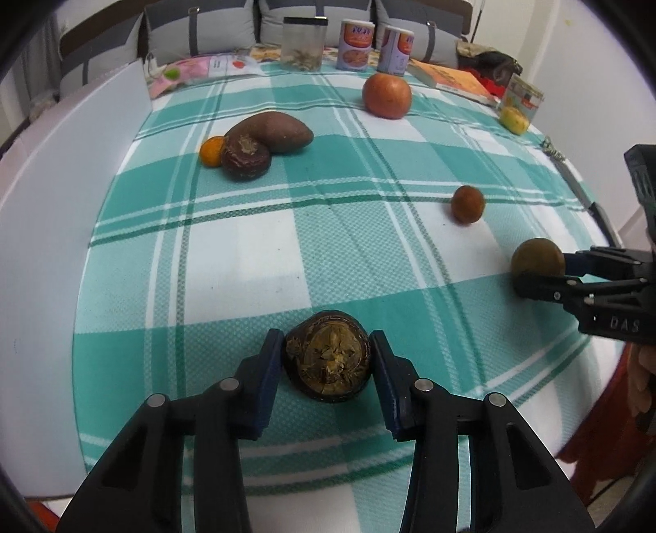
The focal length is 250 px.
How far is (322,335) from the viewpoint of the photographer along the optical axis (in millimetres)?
103

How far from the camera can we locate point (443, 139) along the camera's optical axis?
0.266m

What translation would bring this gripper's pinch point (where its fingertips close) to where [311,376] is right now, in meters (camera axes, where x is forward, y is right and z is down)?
(-0.034, -0.005, 0.008)

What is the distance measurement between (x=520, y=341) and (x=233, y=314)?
0.195 meters

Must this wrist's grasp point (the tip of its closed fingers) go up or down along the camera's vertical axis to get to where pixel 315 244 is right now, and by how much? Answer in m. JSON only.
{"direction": "up", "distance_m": 0.052}

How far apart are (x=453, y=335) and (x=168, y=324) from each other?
17.2 cm

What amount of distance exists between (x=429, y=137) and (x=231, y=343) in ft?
0.992

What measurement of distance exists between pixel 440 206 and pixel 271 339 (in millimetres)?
174

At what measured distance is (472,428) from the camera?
0.061 m

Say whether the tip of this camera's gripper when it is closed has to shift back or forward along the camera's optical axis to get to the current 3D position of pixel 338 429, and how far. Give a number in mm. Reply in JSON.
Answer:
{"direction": "back", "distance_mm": 23}

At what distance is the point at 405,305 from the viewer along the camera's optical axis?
146 mm

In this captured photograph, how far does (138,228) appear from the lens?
0.159 metres

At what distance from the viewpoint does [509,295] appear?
157 millimetres

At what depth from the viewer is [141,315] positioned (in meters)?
0.127

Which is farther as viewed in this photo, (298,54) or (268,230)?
(298,54)

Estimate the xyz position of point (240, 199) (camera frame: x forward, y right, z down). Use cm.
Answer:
(17.9, -6.4, -5.4)

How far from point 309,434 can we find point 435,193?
0.685 ft

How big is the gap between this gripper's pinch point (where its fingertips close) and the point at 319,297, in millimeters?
24

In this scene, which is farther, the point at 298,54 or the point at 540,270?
the point at 298,54

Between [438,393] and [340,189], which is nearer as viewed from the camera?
[438,393]

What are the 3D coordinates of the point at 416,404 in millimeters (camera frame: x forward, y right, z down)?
(70, 30, 43)

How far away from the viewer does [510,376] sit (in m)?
0.125

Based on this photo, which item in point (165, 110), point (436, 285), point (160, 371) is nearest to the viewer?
point (160, 371)

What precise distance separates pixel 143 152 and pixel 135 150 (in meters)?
0.021

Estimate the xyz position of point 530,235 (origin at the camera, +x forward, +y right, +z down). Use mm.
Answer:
(196, 213, -37)

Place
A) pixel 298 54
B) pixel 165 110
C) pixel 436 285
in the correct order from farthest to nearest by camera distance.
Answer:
pixel 298 54 > pixel 165 110 > pixel 436 285

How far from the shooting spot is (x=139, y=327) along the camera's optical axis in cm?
12.3
